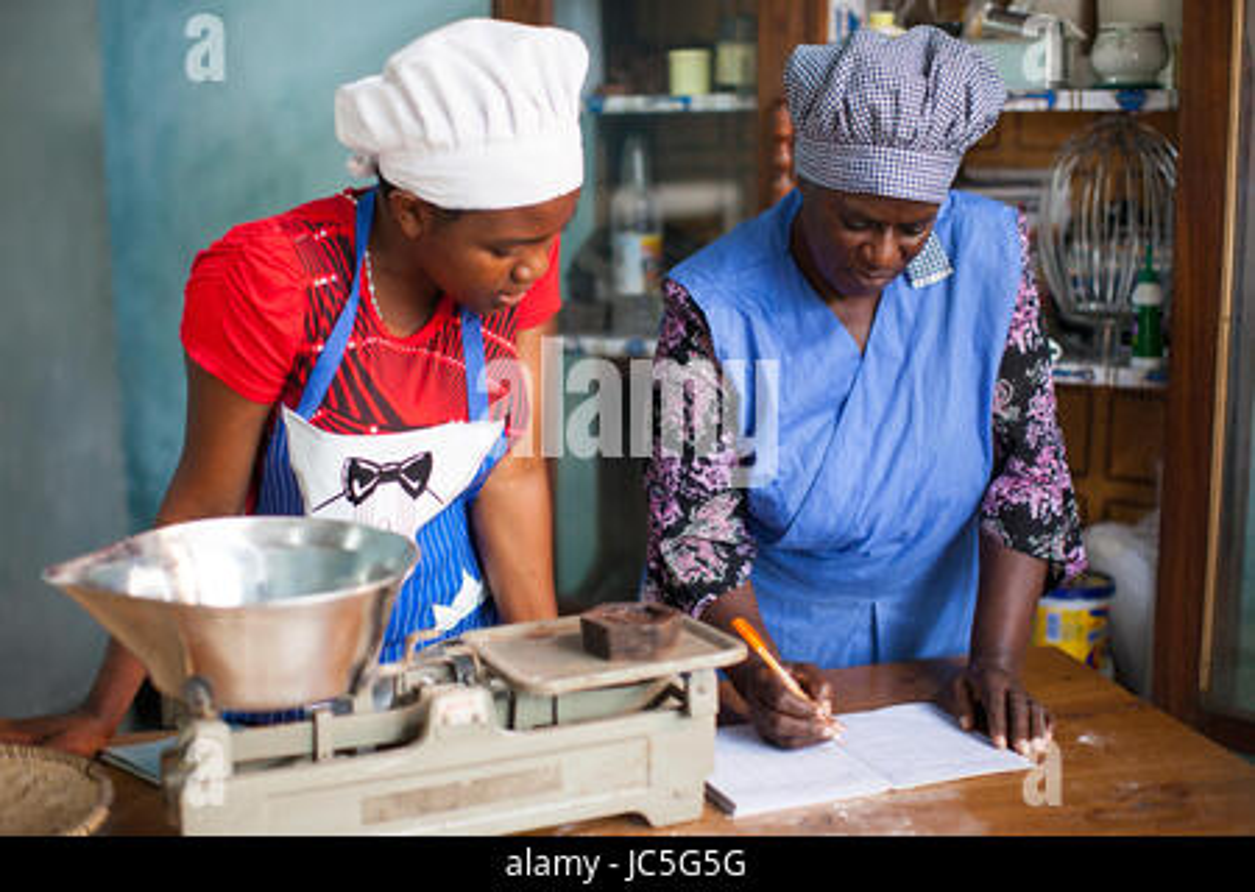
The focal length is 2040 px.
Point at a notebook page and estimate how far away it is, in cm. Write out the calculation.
Pixel: (924, 745)
Edge pixels: (846, 731), (1030, 765)
Span in the image = √((1030 − 846)² + (765 − 731)²) = 187 px
Real span ≈ 18.4 cm
Depth = focal length × real span ÷ span in the image = 2040 × 18.4 ÷ 187 = 200.7 cm
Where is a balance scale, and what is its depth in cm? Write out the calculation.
Pixel: (391, 714)
Edge pixels: (46, 575), (709, 765)
Span in the image = √((709 − 46)² + (765 − 575)²) = 690 px
Real span ≈ 58.9 cm
Depth = focal length × real span ÷ span in the image = 2040 × 58.9 ÷ 690 = 174.1 cm
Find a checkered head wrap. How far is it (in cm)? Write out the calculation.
Pixel: (891, 112)
Edge pixels: (793, 124), (1005, 98)
Span in the image = √((1005 − 793)² + (124 − 98)²) = 214 px
Real span ≈ 21.8 cm
Depth = focal length × real span ÷ span in the image = 2040 × 21.8 ÷ 214 = 207.8 cm
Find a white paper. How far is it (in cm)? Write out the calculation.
Pixel: (852, 762)
Edge pixels: (706, 781), (1027, 759)
Span in the image = √((1027 − 706)² + (781 − 759)²) = 322 px
Real span ≈ 30.9 cm
Depth = focal length × real span ÷ span in the image = 2040 × 30.9 ÷ 322 = 195.8 cm
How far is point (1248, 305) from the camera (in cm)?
304.5
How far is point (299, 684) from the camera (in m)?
1.637
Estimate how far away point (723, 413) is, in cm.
221.9
